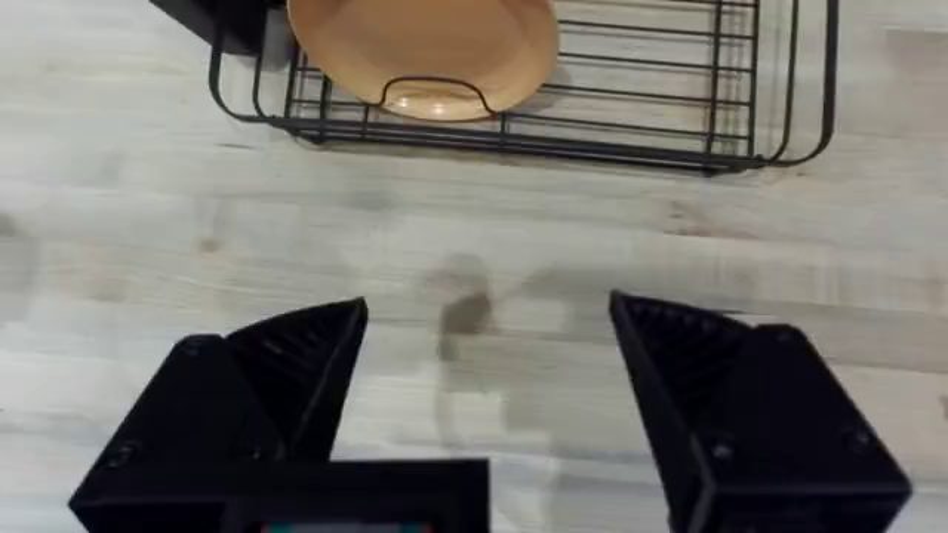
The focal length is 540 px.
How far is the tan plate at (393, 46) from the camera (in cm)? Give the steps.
True span ≈ 17.4 cm
Opposite edges: (310, 59), (554, 59)
Span in the image = 554 − 310 = 244 px
Depth = focal length × true span / span in the image = 540 × 17.4 / 244 = 38.5 cm
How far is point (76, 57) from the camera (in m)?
0.47
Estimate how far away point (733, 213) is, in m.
0.44
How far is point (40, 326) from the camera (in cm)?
44.4
